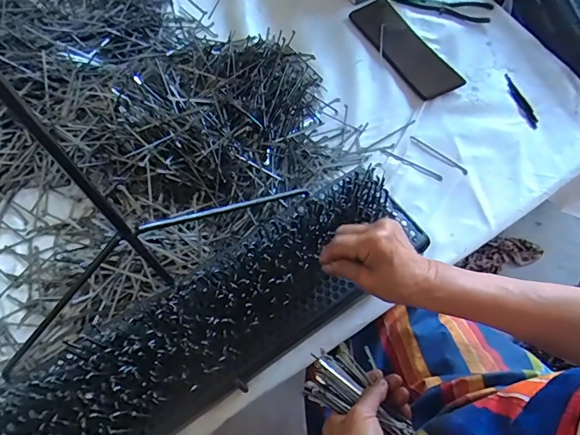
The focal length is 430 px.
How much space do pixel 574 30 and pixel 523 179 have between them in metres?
0.303

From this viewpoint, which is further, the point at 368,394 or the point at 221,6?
the point at 221,6

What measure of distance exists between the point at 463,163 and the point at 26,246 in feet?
2.291

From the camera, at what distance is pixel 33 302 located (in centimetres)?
61.8

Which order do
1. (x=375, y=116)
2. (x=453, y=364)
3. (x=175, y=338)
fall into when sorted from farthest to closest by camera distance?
(x=375, y=116), (x=453, y=364), (x=175, y=338)

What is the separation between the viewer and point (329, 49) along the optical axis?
0.796m

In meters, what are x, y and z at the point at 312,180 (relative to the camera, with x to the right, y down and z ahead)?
(0.036, -0.059, 0.685)

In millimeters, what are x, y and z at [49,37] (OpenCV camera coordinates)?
(-437, -327, 783)

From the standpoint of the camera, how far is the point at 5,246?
657 mm

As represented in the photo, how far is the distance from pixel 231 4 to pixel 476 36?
0.490 meters

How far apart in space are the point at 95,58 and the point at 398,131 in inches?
21.80

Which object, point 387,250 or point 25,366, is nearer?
point 387,250

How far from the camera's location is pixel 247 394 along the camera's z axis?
1.820 ft

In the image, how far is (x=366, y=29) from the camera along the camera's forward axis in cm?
83.3

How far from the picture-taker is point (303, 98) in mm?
702

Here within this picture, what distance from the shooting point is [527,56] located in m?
0.803

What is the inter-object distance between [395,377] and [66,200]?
1.827ft

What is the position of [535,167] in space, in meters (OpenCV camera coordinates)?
(0.403, -0.082, 0.694)

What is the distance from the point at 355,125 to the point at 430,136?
0.420 ft

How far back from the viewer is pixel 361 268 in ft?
1.417

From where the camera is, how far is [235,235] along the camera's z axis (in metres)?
0.637

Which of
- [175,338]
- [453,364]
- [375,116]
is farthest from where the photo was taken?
[375,116]

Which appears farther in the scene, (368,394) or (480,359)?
(480,359)
